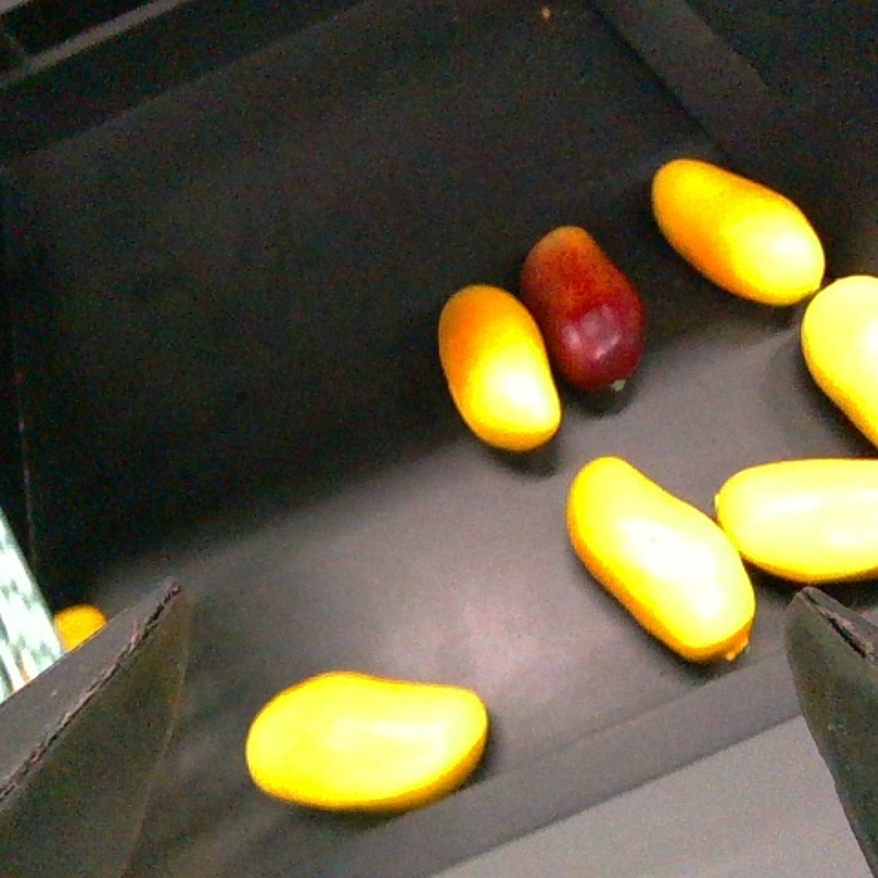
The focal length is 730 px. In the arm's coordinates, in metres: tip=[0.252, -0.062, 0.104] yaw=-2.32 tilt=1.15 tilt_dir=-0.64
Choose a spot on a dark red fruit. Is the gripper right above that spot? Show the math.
Dark red fruit: pixel (582, 304)
Where the gripper would land: (586, 851)
Error right in the image ≈ 0.032 m
Error up in the image ≈ 0.278 m
Image right, in the arm's axes = (cos(yaw), sin(yaw)) = (cos(-2.32), sin(-2.32)) = (-0.681, -0.732)
Image up, in the arm's axes = (-sin(yaw), cos(yaw)) = (0.732, -0.681)
Move = error right × image right + error up × image up = 0.032 × (-0.681, -0.732) + 0.278 × (0.732, -0.681) = (0.182, -0.213) m
New position = tip + move = (0.252, -0.062) + (0.182, -0.213) = (0.434, -0.275) m
Length of the move = √(0.182² + (-0.213)²) = 0.280 m
Lined up (within 0.02 m)? 0.280 ≥ 0.02, so no
